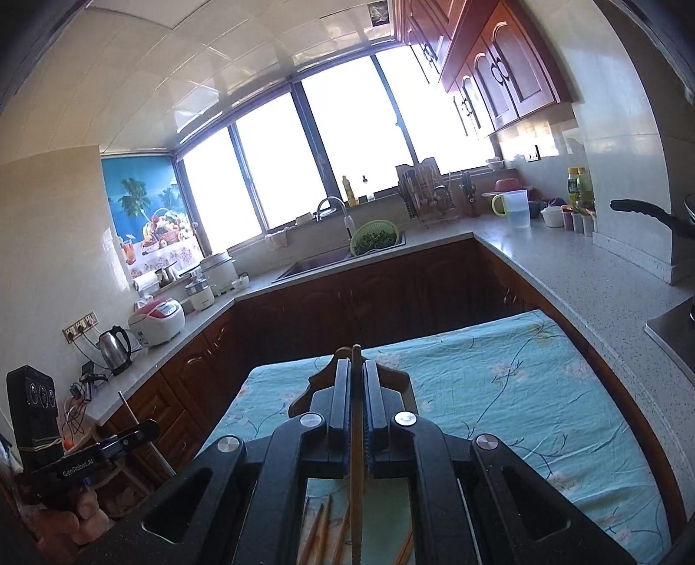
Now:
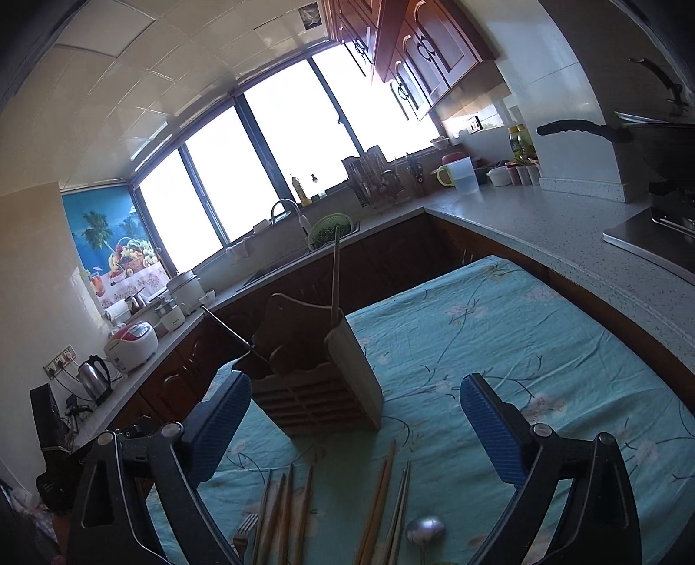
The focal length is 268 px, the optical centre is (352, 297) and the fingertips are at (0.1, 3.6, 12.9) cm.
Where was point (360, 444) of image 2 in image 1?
[397, 489]
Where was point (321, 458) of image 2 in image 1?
[360, 495]
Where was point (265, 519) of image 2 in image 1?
[301, 542]
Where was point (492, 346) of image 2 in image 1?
[527, 415]
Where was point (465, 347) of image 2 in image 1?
[504, 411]
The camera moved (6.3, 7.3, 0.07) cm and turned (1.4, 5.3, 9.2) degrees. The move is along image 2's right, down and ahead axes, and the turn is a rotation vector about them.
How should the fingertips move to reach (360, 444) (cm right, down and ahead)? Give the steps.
Match in image 1: (397, 489)
Lens distortion: too large to triangulate
Depth ≈ 27.3 cm
Right of the camera ≈ 0.9 cm
Down from the camera ≈ 16.9 cm
From the fingertips = (right, down, depth) - fingertips = (0.9, 16.9, 27.3) - (0.1, 3.6, 12.9) = (0.8, 13.3, 14.4) cm
Between the fingers? no
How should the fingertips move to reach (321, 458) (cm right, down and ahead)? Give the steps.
Match in image 1: (360, 495)
Lens distortion: too large to triangulate
Depth ≈ 27.5 cm
Right of the camera ≈ -3.8 cm
Down from the camera ≈ 19.2 cm
From the fingertips = (right, down, depth) - fingertips = (-3.8, 19.2, 27.5) - (0.1, 3.6, 12.9) = (-3.9, 15.6, 14.6) cm
Between the fingers? no
